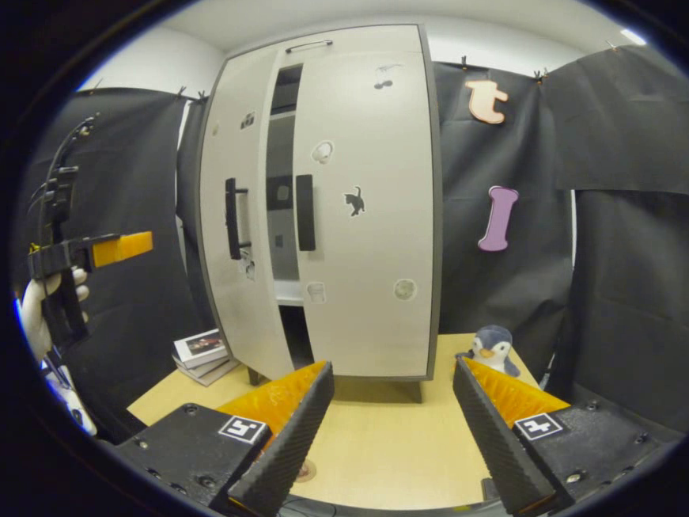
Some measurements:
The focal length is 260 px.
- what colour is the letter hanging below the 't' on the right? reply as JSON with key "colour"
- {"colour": "purple"}
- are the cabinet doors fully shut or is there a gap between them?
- gap between them, partly open
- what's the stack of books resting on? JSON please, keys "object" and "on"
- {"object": "books", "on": "table"}
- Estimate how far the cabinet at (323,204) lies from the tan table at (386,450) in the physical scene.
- Around 58.0 centimeters.
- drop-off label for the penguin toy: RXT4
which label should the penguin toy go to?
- The penguin toy should go to RXT4.
